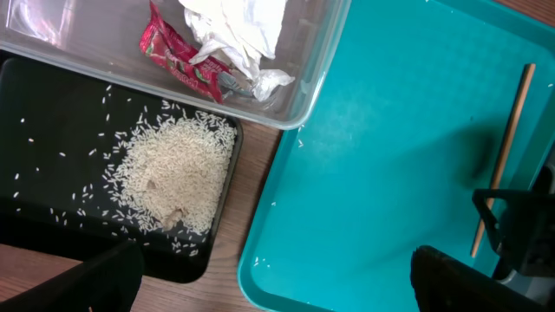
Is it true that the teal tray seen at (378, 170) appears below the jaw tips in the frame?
Nope.
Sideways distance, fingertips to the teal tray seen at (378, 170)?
Something like 117 millimetres right.
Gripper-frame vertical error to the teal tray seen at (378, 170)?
You'd move 88 millimetres down.
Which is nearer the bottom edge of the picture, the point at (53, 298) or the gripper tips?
The point at (53, 298) is closer to the bottom edge than the gripper tips.
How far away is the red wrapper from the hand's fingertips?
I estimate 229 millimetres.
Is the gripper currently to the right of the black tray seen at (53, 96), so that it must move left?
Yep
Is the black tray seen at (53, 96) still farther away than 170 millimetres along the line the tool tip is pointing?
Yep
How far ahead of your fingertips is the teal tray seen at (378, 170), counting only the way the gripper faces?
221 millimetres.
